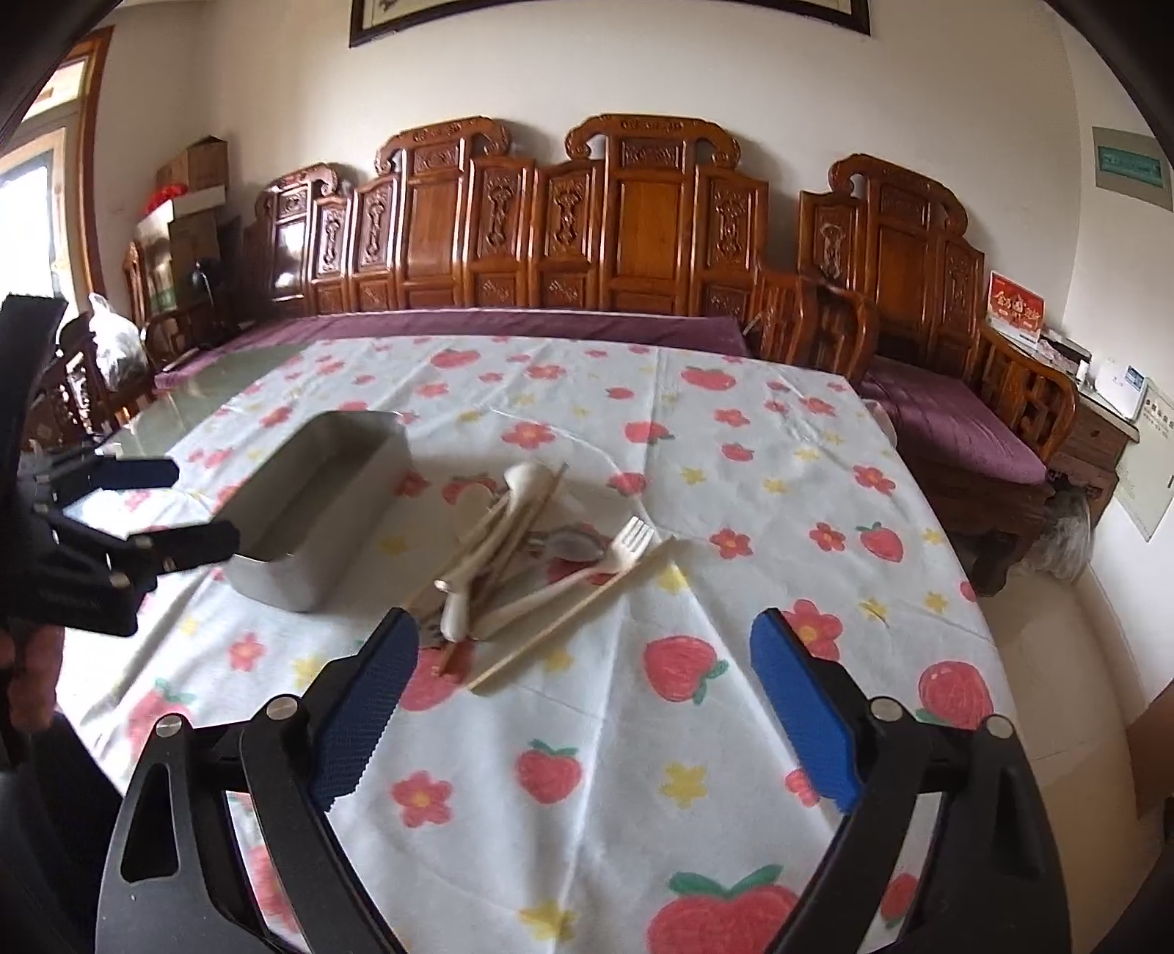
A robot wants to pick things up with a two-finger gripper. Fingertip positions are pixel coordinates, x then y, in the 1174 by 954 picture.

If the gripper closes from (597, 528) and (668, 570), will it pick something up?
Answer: Yes

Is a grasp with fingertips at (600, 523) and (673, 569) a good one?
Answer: Yes

